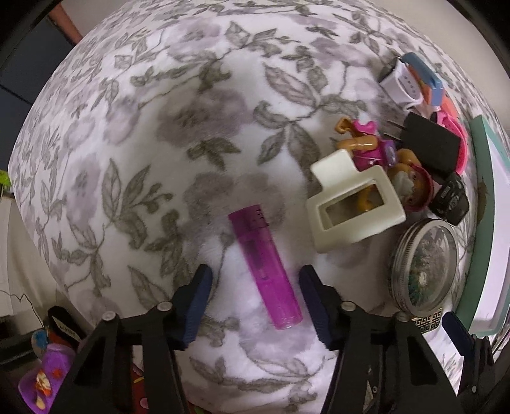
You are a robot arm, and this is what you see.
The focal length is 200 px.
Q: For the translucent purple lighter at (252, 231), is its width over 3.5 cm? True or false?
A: False
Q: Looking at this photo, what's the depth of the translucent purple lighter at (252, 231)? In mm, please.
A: Roughly 110 mm
